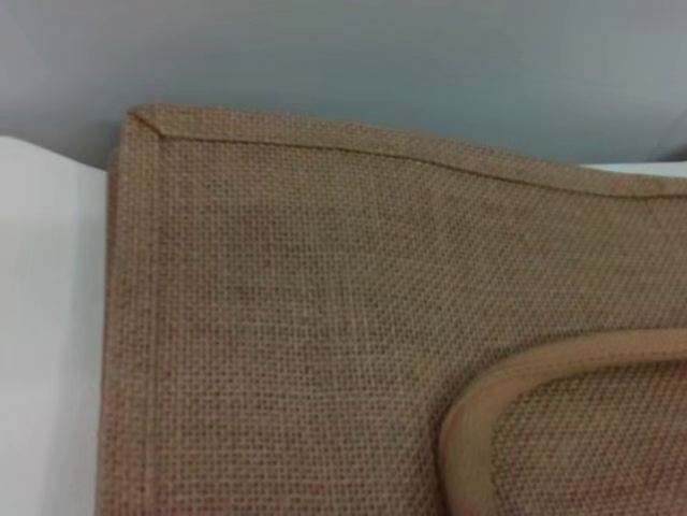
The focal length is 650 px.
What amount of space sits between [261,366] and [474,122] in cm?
15.9

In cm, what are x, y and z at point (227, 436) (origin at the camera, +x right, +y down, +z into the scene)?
(-3.2, 5.2, 19.3)

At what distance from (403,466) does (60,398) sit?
10.7 cm

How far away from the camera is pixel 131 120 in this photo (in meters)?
0.236

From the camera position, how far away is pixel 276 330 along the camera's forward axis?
21.2cm

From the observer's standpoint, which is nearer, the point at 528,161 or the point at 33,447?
the point at 33,447

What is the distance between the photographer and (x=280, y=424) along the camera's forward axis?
0.198m

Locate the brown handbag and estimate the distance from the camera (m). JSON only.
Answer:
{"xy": [323, 344], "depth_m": 0.213}

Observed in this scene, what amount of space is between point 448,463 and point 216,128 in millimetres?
142

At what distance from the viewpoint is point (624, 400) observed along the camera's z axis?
0.752 ft

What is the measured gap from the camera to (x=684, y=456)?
22.5cm

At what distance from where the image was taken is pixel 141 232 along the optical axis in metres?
0.216

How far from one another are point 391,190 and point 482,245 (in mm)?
40

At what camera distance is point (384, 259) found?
232 mm

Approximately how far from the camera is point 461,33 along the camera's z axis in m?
0.257

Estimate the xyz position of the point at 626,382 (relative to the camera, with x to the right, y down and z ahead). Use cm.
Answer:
(10.2, 4.3, 23.2)
